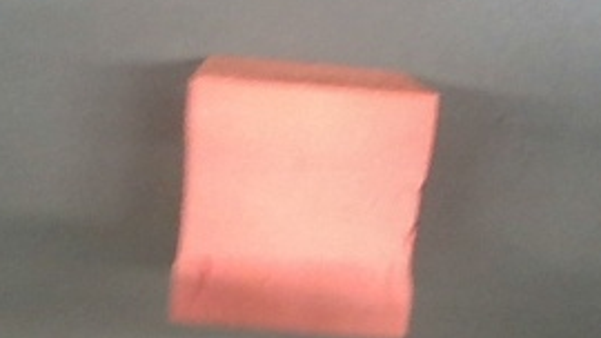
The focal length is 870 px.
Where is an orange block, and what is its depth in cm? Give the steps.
Location: (306, 156)
Edges: (186, 188), (417, 209)
Apparent size = sqrt((417 - 186)**2 + (209 - 188)**2) = 232 px
True size ~ 5.5 cm
Depth = focal length * true size / apparent size = 870 * 5.5 / 232 = 20.6 cm
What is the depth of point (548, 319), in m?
0.270
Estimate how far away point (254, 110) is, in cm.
20.2
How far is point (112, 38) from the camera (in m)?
0.260
